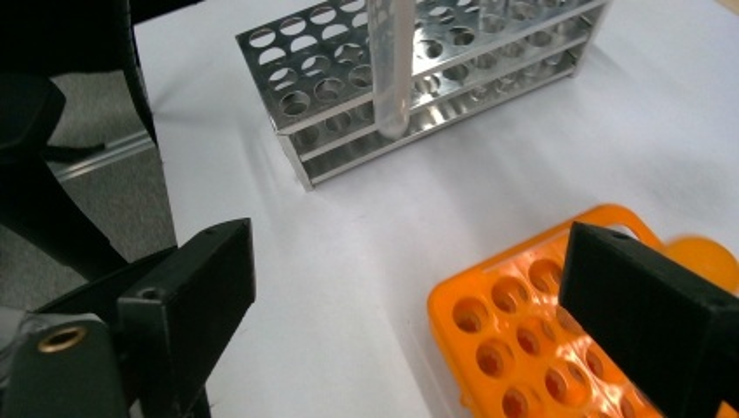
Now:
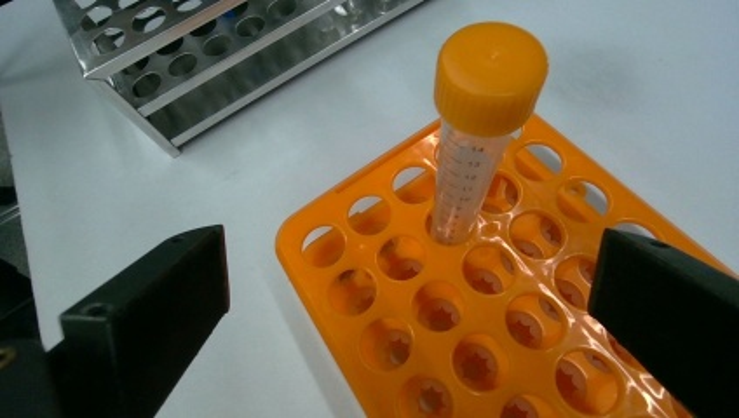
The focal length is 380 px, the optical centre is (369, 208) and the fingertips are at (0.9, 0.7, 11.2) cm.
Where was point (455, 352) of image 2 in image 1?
out of view
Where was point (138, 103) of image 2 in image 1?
[301, 151]
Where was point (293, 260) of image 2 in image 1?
[445, 321]
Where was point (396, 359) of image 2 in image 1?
out of view
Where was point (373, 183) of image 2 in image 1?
[514, 267]
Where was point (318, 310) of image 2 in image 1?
[466, 369]
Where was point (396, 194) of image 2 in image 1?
[532, 281]
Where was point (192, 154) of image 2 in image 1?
[324, 191]
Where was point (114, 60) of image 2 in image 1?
[301, 121]
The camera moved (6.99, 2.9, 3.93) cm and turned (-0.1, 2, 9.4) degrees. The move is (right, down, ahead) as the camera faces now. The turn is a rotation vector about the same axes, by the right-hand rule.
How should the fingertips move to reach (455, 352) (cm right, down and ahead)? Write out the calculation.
Match in image 1: out of view, so can't triangulate
Estimated depth ≈ 12.6 cm
Right of the camera = (x - centre x) · depth / focal length = (455 - 369) · 12.6 / 380 = 2.9 cm
Down from the camera = (y - centre y) · depth / focal length = (352 - 208) · 12.6 / 380 = 4.8 cm
From the fingertips = (right, down, depth) - fingertips = (2.9, 4.8, 12.6) - (0.9, 0.7, 11.2) = (2.0, 4.1, 1.4) cm
Between the fingers? no
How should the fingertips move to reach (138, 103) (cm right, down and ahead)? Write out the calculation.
Match in image 1: (301, 151)
Lens distortion: small
Without the rotation = (301, 151) rotated by (0.1, -2, -9.4) degrees = (279, 163)
Disparity in x = 279 - 138 = 141 px
Pixels from centre = 279 - 369 = -90 px
Depth = (focal length · move right - pixels from centre · move ahead) / disparity = (380 · 6.99 - (-90) · 3.93) / 141 = (2656.2 - (-353.7)) / 141 = 3009.9 / 141 = 21.3 cm
Right of the camera ≈ -13.1 cm
Down from the camera ≈ -6.0 cm
From the fingertips = (right, down, depth) - fingertips = (-13.1, -6.0, 21.3) - (0.9, 0.7, 11.2) = (-14.0, -6.7, 10.1) cm
Between the fingers? no
